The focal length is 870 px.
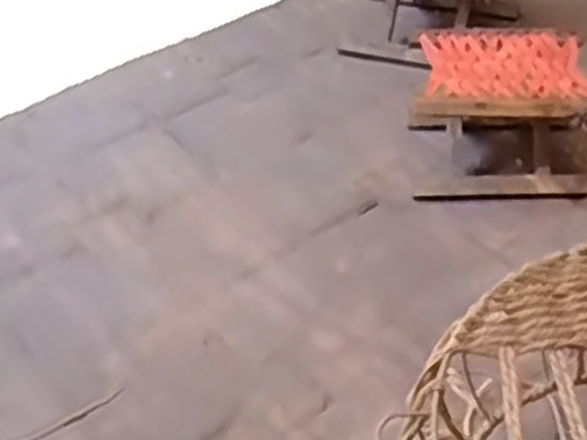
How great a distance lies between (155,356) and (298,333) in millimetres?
193

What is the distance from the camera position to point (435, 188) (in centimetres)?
145.0

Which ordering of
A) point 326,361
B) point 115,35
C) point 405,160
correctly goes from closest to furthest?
point 326,361 → point 405,160 → point 115,35

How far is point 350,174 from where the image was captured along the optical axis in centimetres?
149.6

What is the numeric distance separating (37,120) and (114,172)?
0.245 meters

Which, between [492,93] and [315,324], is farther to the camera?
[492,93]

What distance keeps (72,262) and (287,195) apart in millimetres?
351

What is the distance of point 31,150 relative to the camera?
61.32 inches

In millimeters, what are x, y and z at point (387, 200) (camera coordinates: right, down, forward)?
(157, -33, 1452)

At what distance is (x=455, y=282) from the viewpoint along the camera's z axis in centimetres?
124.1

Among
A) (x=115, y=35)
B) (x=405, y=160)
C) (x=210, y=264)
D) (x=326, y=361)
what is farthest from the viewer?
(x=115, y=35)

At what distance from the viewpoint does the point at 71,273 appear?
4.386 feet

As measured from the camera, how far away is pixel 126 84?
169.9 cm

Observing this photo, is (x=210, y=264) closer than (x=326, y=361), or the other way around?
(x=326, y=361)

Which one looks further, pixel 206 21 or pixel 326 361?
pixel 206 21

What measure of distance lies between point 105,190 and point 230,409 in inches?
18.50

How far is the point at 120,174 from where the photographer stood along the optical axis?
146.0 cm

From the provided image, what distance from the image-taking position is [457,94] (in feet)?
4.283

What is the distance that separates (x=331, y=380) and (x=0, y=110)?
3.261 feet

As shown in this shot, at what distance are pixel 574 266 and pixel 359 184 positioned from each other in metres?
0.965

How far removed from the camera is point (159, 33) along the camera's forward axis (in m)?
2.029

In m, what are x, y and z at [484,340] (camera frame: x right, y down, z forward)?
(0.106, 0.068, 0.478)

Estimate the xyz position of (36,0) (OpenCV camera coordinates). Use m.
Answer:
(-0.570, -0.490, 2.086)
